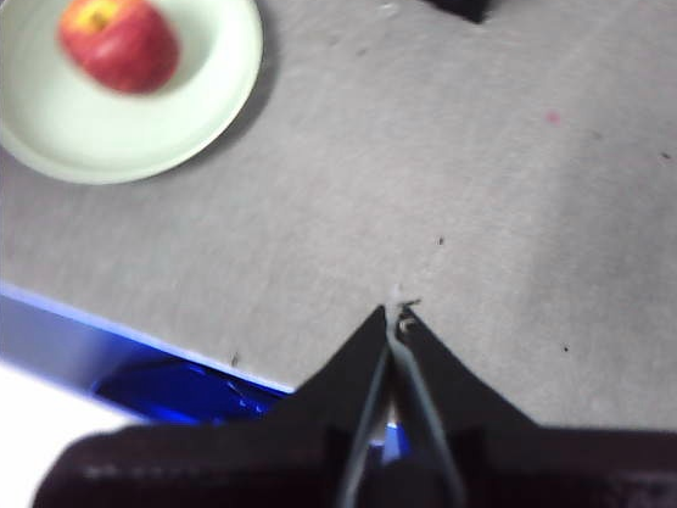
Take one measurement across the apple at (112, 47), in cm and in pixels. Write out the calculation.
True size ~ 6.2 cm
Opposite edges: (87, 72), (154, 6)
Apparent size = sqrt((154 - 87)**2 + (72 - 6)**2) = 94 px
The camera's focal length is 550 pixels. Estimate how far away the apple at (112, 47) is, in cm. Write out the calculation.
Depth = focal length * true size / apparent size = 550 * 6.2 / 94 = 36.3 cm
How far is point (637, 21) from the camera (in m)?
0.456
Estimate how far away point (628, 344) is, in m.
0.382
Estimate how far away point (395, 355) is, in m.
0.111
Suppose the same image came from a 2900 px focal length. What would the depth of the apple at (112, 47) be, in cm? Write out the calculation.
Depth = focal length * true size / apparent size = 2900 * 6.2 / 94 = 191.3 cm
